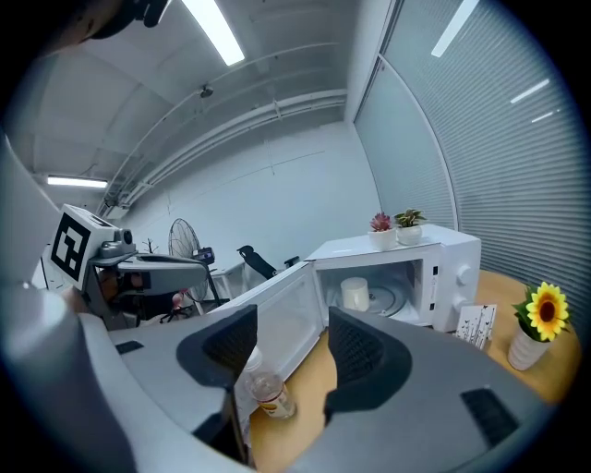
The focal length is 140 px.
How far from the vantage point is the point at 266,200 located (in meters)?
2.072

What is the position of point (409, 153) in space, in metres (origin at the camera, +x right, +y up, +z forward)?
(0.981, 0.713, 0.873)

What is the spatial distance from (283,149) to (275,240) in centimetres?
145.8

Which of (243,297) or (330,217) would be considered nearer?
(243,297)

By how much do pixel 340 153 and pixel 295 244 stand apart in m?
1.548

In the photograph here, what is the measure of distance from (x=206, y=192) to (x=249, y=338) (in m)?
2.738

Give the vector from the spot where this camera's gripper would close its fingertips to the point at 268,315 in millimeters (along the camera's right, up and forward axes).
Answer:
(-44, -101, 148)

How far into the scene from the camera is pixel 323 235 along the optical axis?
2012mm

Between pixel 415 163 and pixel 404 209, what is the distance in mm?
482

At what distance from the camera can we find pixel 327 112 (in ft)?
6.100

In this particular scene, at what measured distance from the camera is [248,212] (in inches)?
83.36

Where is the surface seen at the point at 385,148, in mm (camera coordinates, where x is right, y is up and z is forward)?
(978, 957, 1179)

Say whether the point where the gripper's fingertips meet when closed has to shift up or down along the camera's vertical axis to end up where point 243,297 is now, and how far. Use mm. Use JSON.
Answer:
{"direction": "down", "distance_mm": 56}

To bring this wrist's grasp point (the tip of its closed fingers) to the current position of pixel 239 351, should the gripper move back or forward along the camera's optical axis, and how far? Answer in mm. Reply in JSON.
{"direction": "back", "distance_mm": 30}

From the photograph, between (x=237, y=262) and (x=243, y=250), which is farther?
(x=237, y=262)

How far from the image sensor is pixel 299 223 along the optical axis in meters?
2.039

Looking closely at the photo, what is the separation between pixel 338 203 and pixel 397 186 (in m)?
0.854

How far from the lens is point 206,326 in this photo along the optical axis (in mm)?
64

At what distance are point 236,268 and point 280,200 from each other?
1293 mm

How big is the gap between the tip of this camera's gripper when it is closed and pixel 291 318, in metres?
0.243

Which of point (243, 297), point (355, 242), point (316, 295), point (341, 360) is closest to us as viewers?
point (341, 360)

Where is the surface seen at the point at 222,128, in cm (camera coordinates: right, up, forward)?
(-98.9, 150.5, 150.8)

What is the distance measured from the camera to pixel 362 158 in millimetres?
1708

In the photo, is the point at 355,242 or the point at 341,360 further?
the point at 355,242

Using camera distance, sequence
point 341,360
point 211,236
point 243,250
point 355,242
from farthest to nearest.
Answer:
point 211,236, point 243,250, point 355,242, point 341,360

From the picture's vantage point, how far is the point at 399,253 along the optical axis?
0.908 feet

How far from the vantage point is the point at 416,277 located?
31.6 cm
